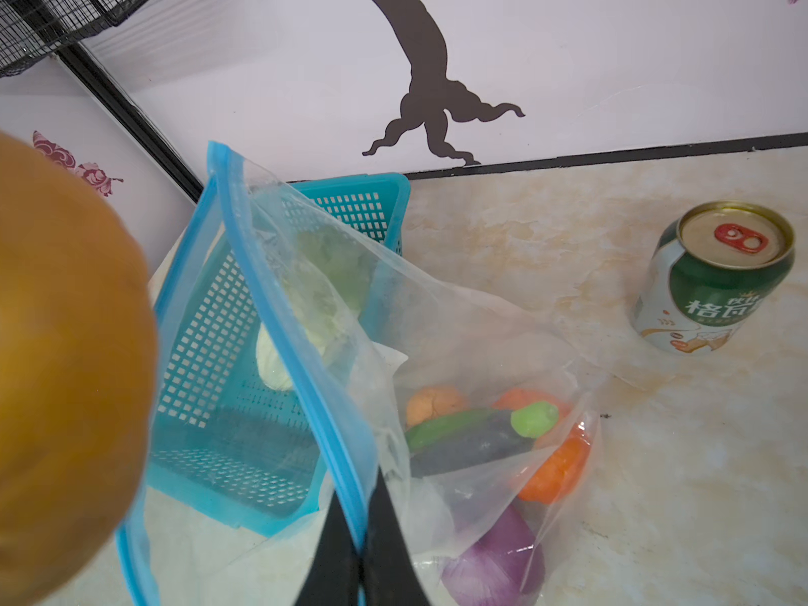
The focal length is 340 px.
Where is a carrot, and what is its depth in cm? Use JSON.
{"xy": [556, 467], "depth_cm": 25.5}
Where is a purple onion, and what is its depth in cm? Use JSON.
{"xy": [498, 567], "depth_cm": 23.1}
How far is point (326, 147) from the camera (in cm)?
60.8
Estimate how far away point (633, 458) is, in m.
0.266
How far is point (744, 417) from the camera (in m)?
0.254
